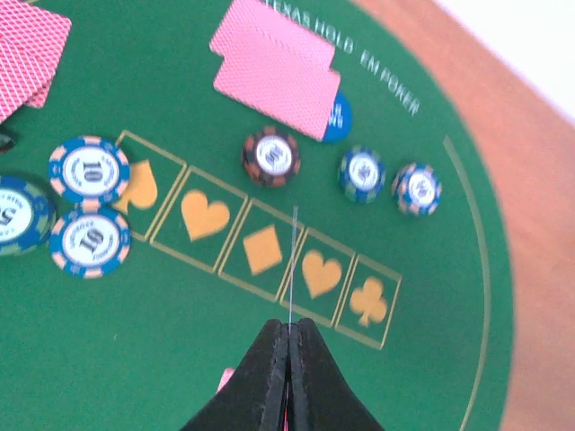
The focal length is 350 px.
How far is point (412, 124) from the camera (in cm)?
31.6
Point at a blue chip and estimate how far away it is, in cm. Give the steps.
Location: (338, 129)
Endpoints: (329, 116), (352, 123)
Size in pixels = √((352 - 329)² + (123 - 116)²) = 24 px
Actual size ≈ 2.0 cm
Depth = focal length · actual size / size in pixels = 350 · 2.0 / 24 = 29.2 cm
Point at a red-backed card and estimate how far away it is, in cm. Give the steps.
Location: (264, 75)
Endpoints: (226, 56), (331, 108)
Size in pixels = √((331 - 226)² + (108 - 56)²) = 117 px
Actual size ≈ 8.8 cm
Depth = focal length · actual size / size in pixels = 350 · 8.8 / 117 = 26.3 cm
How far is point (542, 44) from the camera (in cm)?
36.2
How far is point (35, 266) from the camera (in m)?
0.184
